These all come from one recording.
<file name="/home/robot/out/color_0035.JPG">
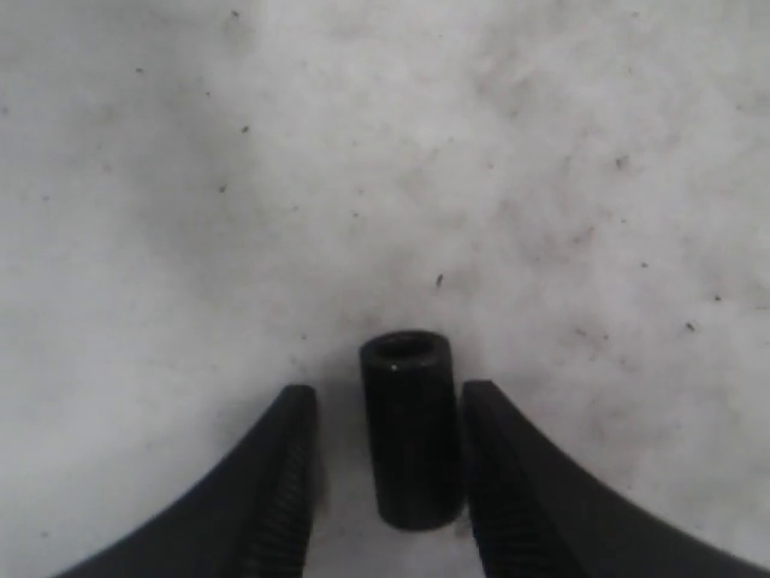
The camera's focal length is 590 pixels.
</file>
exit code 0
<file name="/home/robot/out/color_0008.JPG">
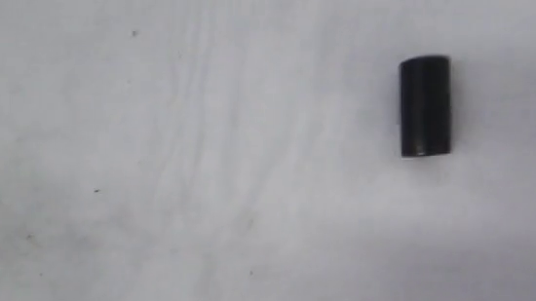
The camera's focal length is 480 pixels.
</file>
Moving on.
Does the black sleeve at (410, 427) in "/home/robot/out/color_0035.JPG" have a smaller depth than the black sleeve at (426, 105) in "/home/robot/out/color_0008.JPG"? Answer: Yes.
